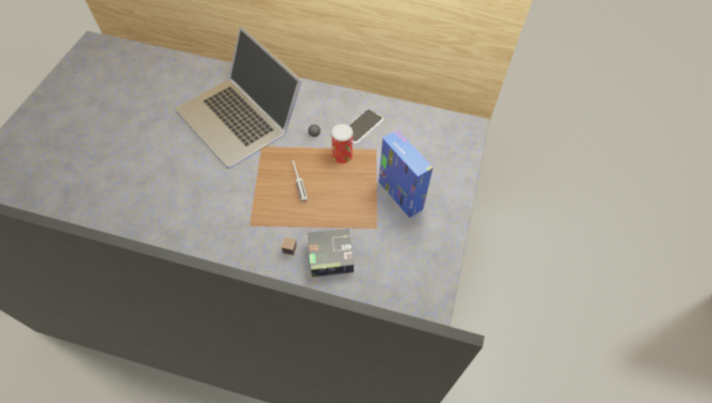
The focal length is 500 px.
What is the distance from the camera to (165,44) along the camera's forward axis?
1.99 meters

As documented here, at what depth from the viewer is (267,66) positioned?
162.9 centimetres

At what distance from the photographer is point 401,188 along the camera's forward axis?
144.7cm

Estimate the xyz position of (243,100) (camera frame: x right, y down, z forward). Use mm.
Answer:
(-388, -351, 1740)

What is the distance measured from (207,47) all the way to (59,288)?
1.05 meters

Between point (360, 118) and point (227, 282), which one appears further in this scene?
point (360, 118)

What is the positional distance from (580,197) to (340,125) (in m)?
1.51

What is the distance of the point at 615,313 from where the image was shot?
7.037 ft

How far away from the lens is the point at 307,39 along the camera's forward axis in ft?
5.78

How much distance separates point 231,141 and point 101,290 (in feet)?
2.06

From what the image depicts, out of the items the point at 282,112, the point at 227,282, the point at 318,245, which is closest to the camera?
the point at 227,282

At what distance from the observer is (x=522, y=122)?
2.74 m

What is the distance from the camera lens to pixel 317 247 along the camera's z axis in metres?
1.39

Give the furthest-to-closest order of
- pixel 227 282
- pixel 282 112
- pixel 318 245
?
1. pixel 282 112
2. pixel 318 245
3. pixel 227 282

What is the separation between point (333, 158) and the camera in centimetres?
160.5

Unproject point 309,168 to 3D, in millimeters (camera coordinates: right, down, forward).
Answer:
(-148, -105, 1599)

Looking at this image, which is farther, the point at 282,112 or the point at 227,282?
the point at 282,112

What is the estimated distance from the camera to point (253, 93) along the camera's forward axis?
172.0cm

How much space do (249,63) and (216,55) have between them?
1.122ft

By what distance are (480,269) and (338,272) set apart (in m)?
1.06

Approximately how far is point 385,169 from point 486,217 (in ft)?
3.56

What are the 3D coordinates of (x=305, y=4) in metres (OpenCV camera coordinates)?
(-0.164, -0.643, 1.642)
